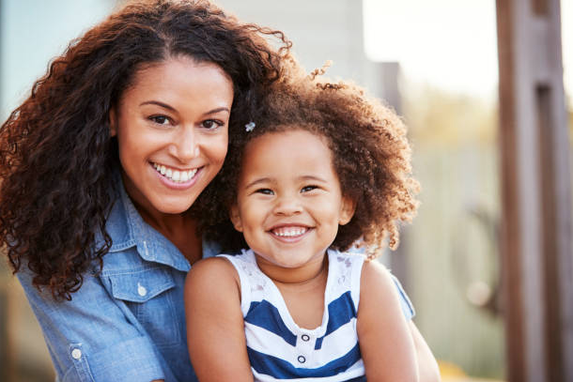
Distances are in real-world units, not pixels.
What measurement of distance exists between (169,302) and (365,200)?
0.80 m

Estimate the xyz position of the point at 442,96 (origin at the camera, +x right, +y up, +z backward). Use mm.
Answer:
(2917, 1770, -12033)

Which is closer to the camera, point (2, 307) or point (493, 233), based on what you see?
point (2, 307)

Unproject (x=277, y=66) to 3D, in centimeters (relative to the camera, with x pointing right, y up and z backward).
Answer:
(-3, 44, -227)

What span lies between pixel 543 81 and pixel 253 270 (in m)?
2.55

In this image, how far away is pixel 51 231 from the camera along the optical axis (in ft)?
6.59

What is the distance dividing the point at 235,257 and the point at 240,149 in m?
0.37

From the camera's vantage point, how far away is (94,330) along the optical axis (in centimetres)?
201

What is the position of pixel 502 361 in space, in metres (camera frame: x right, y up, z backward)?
(2.30, -1.82, -6.87)

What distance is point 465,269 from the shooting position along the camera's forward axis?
7.07m

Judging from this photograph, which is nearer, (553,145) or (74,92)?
(74,92)

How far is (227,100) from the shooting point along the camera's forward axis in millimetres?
2153

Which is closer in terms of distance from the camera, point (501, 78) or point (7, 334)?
point (501, 78)

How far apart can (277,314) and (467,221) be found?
550 centimetres

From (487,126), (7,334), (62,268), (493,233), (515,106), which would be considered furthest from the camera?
(487,126)

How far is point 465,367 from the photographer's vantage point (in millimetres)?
7022

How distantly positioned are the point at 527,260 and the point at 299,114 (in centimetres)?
218

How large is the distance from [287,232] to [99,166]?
2.13ft

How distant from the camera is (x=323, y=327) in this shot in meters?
2.09

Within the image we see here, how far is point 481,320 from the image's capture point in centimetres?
701

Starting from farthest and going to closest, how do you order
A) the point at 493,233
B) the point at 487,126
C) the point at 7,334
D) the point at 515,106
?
the point at 487,126
the point at 493,233
the point at 7,334
the point at 515,106

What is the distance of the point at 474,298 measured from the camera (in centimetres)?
596

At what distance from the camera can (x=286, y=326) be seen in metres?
2.08
